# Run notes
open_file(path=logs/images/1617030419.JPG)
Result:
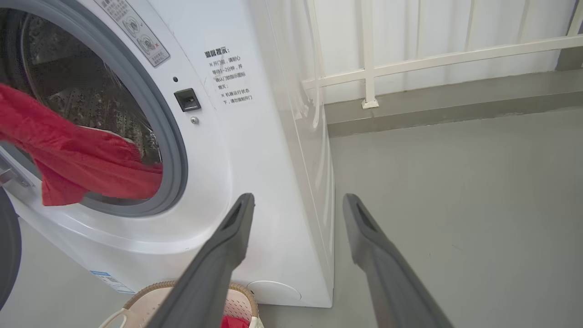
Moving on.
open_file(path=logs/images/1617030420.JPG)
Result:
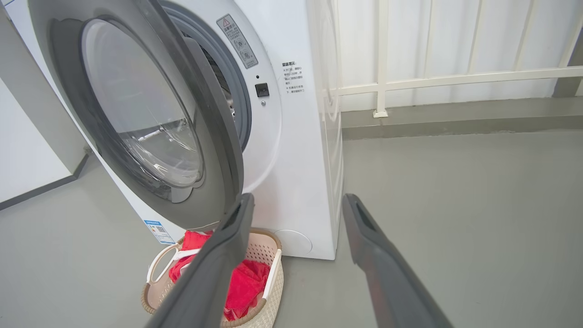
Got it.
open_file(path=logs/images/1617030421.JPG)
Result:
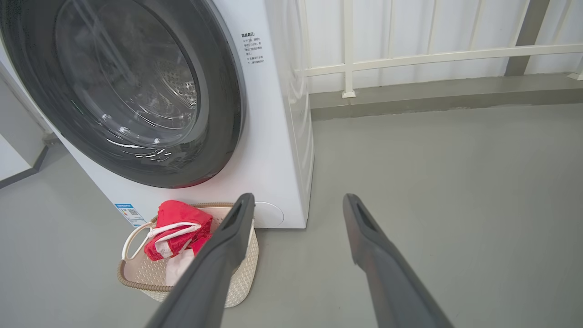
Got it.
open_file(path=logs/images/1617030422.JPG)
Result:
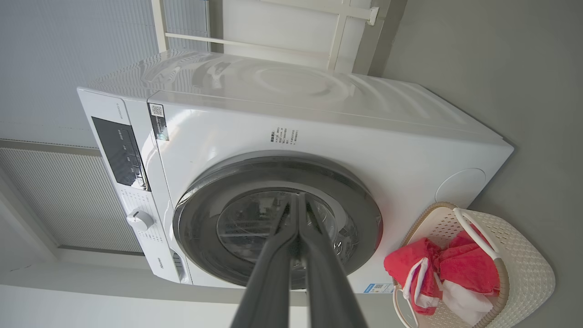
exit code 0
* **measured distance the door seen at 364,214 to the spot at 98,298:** 205.8 centimeters
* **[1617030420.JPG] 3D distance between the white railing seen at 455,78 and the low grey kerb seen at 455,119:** 19.8 centimeters
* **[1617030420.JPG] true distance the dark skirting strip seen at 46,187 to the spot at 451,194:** 230.2 centimeters
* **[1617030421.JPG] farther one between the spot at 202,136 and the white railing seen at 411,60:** The white railing seen at 411,60
